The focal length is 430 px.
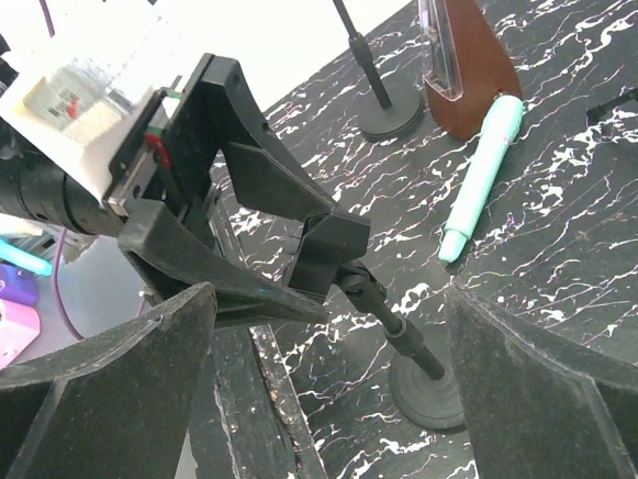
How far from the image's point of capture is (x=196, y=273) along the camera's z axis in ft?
0.616

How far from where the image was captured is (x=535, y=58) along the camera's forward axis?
1.983 ft

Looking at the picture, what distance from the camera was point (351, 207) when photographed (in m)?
0.624

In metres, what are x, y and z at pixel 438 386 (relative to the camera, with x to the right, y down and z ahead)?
(0.123, 0.151, 0.440)

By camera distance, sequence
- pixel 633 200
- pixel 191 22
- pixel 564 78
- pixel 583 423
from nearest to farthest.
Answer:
pixel 583 423 < pixel 633 200 < pixel 564 78 < pixel 191 22

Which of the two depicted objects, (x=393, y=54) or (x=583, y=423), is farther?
(x=393, y=54)

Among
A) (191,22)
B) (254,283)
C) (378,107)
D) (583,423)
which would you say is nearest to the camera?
(583,423)

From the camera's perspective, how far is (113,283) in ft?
2.650

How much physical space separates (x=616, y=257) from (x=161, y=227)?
44.1cm

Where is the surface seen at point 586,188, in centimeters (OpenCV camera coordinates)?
(30.2, -5.8, 47.2)

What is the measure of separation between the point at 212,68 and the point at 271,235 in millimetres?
473

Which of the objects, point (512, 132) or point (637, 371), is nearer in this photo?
point (637, 371)

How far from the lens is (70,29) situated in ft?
0.419

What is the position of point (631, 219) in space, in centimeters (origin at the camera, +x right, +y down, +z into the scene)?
(32.5, -2.1, 43.2)

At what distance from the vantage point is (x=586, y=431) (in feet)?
0.213

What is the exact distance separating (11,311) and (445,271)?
811mm

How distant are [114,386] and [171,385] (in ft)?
0.100

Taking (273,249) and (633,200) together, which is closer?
(633,200)

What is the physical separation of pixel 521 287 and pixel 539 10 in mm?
472

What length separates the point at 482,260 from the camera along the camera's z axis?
1.600 feet

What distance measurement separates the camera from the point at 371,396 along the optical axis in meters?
0.470

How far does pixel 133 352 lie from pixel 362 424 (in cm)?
41.6

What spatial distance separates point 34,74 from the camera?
0.139 metres
